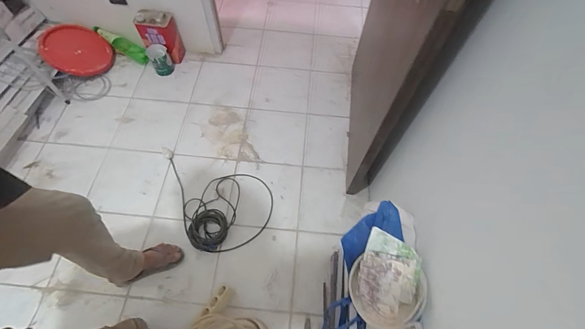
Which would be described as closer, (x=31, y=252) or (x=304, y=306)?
(x=31, y=252)

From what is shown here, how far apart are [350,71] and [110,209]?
1.397m

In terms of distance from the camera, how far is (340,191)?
1.316 meters

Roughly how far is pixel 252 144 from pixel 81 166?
31.39 inches

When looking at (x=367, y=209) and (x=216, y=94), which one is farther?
(x=216, y=94)

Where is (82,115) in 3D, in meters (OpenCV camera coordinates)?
(-1.065, -0.251, 1.472)

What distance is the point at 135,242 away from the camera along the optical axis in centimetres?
117.1

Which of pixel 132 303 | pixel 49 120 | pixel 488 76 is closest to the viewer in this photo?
pixel 488 76

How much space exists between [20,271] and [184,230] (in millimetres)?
605

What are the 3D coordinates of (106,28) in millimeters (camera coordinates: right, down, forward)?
(-1038, -759, 1614)

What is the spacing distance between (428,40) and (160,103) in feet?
4.475

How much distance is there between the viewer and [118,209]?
4.043ft

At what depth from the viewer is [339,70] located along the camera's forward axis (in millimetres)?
1709

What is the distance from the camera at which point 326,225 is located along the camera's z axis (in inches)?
48.75

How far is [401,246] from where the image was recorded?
27.95 inches

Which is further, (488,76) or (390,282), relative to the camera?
(488,76)

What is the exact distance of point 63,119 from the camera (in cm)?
144.6

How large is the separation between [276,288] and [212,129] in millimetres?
808

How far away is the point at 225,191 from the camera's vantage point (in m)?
1.281

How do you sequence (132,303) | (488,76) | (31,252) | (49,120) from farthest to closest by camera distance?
(49,120) → (132,303) → (488,76) → (31,252)

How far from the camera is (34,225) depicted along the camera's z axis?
1.974 ft

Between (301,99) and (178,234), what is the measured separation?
0.903 meters

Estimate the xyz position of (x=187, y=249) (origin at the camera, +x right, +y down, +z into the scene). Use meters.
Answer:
(-0.418, 0.340, 1.155)
